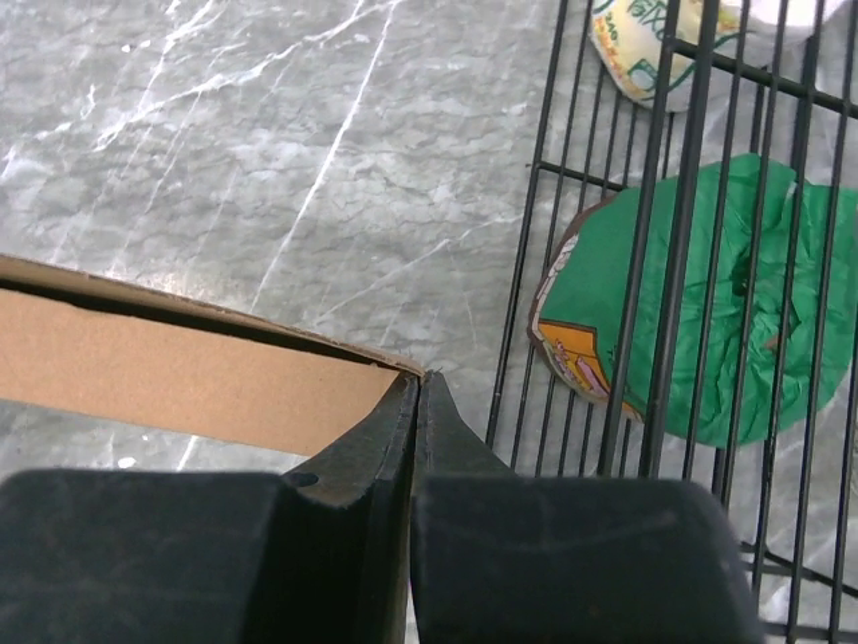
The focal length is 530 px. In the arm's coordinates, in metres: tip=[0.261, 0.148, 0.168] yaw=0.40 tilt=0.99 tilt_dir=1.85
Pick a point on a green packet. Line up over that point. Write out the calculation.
Green packet: pixel (577, 311)
Where the gripper would land: (382, 378)
Error right in the image ~ 0.086 m
Error up in the image ~ 0.032 m
Image right, in the arm's axes = (cos(yaw), sin(yaw)) = (cos(0.40), sin(0.40)) = (0.921, 0.389)
Image up, in the arm's axes = (-sin(yaw), cos(yaw)) = (-0.389, 0.921)
Move = error right * image right + error up * image up = 0.086 * (0.921, 0.389) + 0.032 * (-0.389, 0.921) = (0.067, 0.063) m
New position = tip + move = (0.261, 0.148) + (0.067, 0.063) = (0.328, 0.211) m
Distance to move = sqrt(0.067**2 + 0.063**2) = 0.092 m
Already lined up (within 0.02 m)? 0.092 >= 0.02, so no
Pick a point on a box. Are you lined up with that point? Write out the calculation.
Box: pixel (94, 345)
Where the gripper would land: (382, 378)
Error right in the image ~ -0.094 m
Error up in the image ~ 0.011 m
Image right, in the arm's axes = (cos(yaw), sin(yaw)) = (cos(0.40), sin(0.40)) = (0.921, 0.389)
Image up, in the arm's axes = (-sin(yaw), cos(yaw)) = (-0.389, 0.921)
Move = error right * image right + error up * image up = -0.094 * (0.921, 0.389) + 0.011 * (-0.389, 0.921) = (-0.091, -0.026) m
New position = tip + move = (0.261, 0.148) + (-0.091, -0.026) = (0.170, 0.122) m
Distance to move = sqrt((-0.091)**2 + (-0.026)**2) = 0.095 m
Lined up (within 0.02 m)? 0.095 >= 0.02, so no
